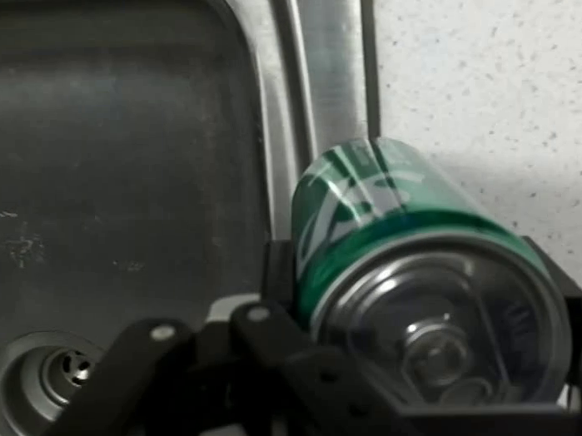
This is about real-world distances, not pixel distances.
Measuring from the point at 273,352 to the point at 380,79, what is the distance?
173mm

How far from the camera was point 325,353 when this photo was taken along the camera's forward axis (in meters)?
0.10

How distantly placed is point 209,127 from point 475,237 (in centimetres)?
28.0

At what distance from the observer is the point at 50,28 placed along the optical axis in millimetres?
369

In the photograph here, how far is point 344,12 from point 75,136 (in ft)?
0.72

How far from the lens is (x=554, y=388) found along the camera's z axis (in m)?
0.13

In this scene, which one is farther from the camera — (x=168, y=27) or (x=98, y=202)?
(x=98, y=202)

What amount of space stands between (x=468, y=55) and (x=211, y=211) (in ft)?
0.68

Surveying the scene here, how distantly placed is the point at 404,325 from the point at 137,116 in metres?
0.29

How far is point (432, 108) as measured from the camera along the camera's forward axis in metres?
0.26

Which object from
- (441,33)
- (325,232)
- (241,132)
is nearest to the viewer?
(325,232)

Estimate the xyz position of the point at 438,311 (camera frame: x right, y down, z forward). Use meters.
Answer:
(0.032, 0.021, 0.134)

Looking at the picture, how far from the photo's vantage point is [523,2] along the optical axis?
24.6 centimetres

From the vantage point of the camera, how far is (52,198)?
40.4 centimetres

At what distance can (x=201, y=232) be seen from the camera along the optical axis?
40.7cm

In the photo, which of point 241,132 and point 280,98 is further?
point 241,132

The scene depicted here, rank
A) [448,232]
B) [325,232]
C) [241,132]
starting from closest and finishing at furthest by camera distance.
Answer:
[448,232]
[325,232]
[241,132]

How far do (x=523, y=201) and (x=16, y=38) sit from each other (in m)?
0.31

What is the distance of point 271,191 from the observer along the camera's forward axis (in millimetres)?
272

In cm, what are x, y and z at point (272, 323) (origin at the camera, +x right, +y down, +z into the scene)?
(-0.4, 2.1, 12.0)

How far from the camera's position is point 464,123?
26.0 cm

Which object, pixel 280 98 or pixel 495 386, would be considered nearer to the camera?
pixel 495 386

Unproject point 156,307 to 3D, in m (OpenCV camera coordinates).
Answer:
(-0.094, 0.062, 0.425)
